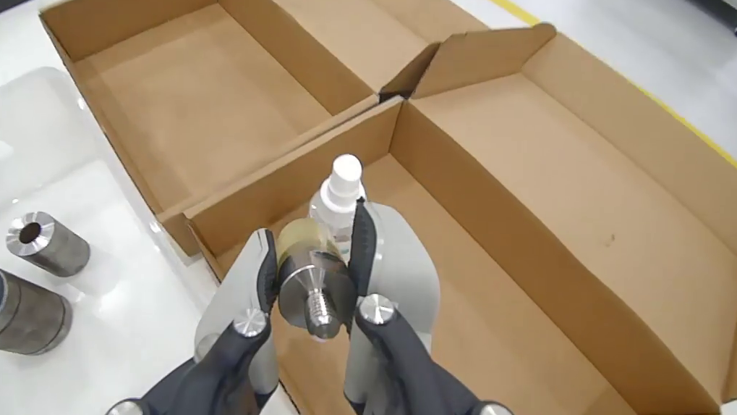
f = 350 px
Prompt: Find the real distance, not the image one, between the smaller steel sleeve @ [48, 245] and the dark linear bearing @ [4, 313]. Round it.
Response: 6 cm

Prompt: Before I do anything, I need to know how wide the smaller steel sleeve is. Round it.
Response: 4 cm

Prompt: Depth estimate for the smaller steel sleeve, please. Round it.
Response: 26 cm

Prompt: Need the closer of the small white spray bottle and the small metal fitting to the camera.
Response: the small metal fitting

